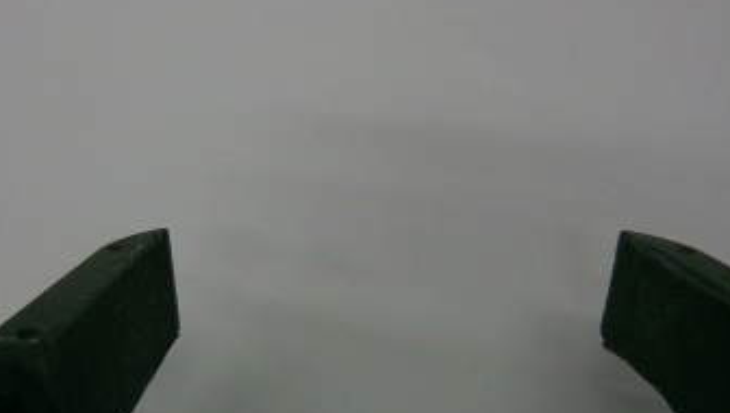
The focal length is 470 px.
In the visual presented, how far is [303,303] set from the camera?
0.115 metres

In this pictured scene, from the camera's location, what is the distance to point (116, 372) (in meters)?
0.070

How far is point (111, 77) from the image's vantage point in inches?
6.73

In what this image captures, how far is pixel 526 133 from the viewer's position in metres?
0.143

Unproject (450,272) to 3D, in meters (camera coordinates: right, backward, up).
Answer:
(0.021, -0.118, -0.017)

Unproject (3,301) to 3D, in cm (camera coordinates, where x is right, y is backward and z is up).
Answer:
(-9.6, -12.0, -2.5)

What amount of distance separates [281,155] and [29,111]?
3.82 inches

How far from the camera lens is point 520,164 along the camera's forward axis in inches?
5.37

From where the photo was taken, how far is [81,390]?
62 millimetres

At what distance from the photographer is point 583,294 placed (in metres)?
0.113

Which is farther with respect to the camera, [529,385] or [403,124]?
[403,124]

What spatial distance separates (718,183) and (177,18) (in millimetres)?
195

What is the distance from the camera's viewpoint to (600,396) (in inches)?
3.93

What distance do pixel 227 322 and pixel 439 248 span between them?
0.056 metres

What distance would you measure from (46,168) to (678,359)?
0.170 metres

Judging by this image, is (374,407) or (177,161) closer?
(374,407)

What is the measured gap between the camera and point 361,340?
109 mm

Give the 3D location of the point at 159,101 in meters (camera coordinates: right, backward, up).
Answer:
(-0.071, -0.162, 0.037)

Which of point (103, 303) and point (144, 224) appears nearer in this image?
point (103, 303)

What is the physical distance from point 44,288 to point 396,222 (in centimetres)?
9.6

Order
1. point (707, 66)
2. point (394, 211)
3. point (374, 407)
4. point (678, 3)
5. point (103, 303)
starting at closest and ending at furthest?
point (103, 303) → point (374, 407) → point (394, 211) → point (707, 66) → point (678, 3)

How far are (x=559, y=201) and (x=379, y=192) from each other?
0.049 m

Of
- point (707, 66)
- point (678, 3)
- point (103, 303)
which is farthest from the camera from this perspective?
point (678, 3)
